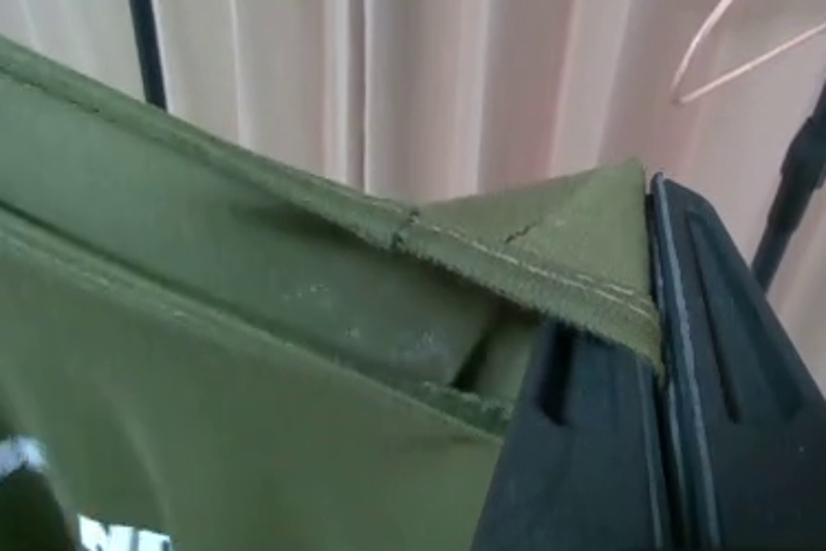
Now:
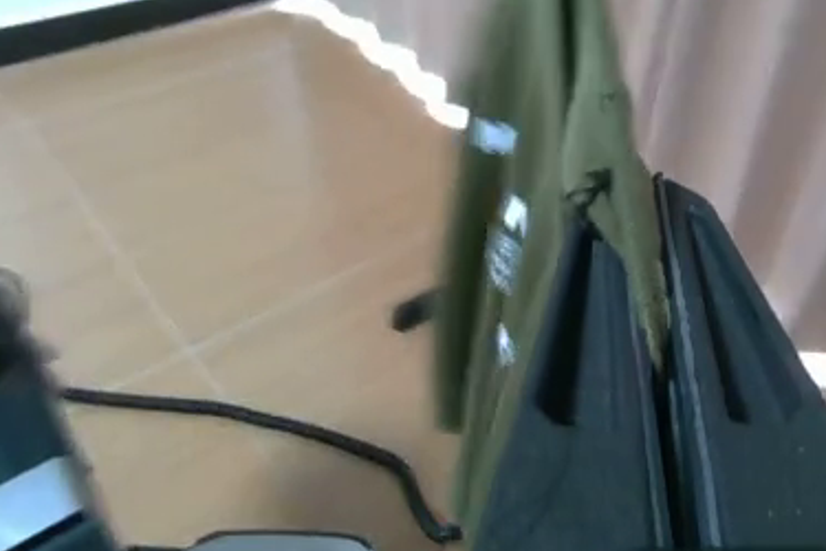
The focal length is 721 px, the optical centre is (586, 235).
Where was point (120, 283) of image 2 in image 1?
out of view
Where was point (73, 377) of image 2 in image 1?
out of view
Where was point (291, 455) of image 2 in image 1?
out of view
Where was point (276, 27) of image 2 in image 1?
out of view
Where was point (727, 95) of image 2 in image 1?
[435, 178]
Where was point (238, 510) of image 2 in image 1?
out of view
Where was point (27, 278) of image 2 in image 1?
out of view
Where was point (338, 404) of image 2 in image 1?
out of view
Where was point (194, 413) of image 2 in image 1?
out of view
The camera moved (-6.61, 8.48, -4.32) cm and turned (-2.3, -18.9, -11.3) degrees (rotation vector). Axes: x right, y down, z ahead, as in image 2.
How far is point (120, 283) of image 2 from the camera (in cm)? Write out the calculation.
In image 1: out of view, so can't triangulate
Depth by eye: about 130.3 cm
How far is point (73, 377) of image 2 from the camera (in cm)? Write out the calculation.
In image 1: out of view, so can't triangulate
Depth by eye: about 115.5 cm
